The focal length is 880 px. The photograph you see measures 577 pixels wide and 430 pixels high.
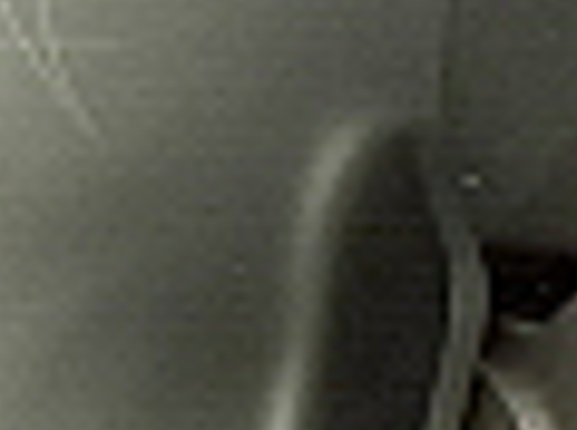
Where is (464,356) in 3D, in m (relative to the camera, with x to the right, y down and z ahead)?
(0.048, 0.039, 0.234)

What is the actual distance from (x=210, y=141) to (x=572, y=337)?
118 millimetres

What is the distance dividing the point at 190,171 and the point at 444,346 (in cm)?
9.0

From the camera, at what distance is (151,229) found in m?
0.258

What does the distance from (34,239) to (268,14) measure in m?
0.095

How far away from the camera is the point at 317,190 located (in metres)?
0.270

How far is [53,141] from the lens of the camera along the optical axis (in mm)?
250

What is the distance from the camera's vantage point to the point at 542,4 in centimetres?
33.3

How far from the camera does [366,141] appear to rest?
27.4 centimetres

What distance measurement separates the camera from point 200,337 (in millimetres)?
259

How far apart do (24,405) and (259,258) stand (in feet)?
0.256

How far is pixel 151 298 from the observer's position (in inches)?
10.12

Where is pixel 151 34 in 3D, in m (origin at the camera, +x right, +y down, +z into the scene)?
(-0.038, -0.051, 0.259)

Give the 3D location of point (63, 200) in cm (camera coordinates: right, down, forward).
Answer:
(-6.2, -0.4, 25.0)

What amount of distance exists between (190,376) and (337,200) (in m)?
0.069

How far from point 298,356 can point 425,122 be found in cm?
8.5

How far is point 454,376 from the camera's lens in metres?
0.233

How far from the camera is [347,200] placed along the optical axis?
266mm
